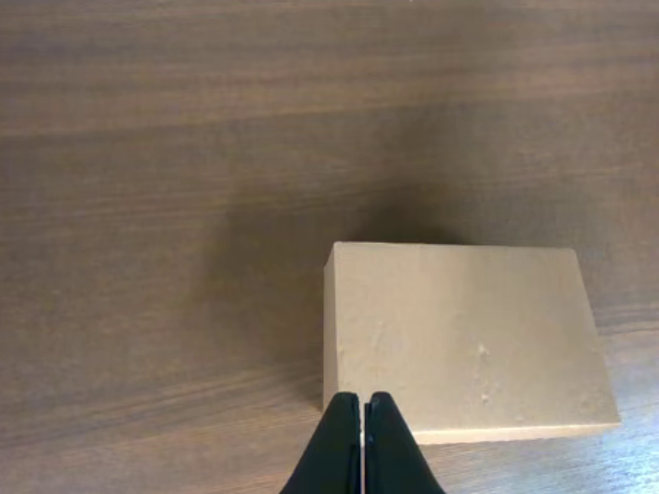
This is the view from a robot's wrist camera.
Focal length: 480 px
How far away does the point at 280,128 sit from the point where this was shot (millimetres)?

480 millimetres or so.

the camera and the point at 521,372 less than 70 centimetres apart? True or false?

true

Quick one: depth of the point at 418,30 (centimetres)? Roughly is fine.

About 52 centimetres.

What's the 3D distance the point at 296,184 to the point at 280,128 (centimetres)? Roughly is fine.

My estimate is 6 centimetres.

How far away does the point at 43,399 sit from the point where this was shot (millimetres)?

The point at 43,399 sits about 412 millimetres away.

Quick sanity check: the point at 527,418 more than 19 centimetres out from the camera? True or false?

true

